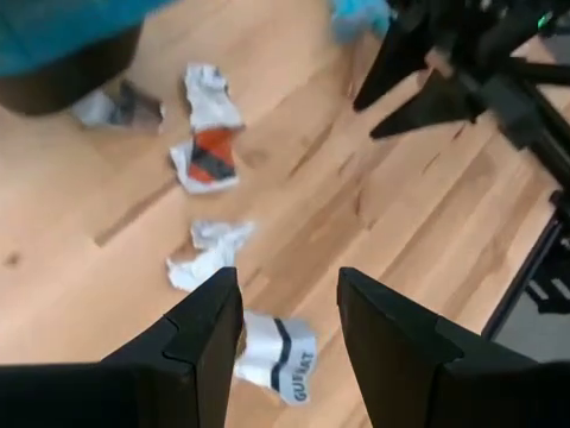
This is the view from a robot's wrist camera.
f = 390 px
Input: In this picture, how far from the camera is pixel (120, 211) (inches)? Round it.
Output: 14 inches
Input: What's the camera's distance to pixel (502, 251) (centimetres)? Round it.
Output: 53 centimetres
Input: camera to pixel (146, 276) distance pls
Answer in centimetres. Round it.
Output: 35 centimetres
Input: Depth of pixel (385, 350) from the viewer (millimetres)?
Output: 76 millimetres
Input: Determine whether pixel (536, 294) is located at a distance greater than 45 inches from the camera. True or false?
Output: false
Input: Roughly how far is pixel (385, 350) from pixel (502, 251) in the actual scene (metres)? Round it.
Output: 0.52 metres
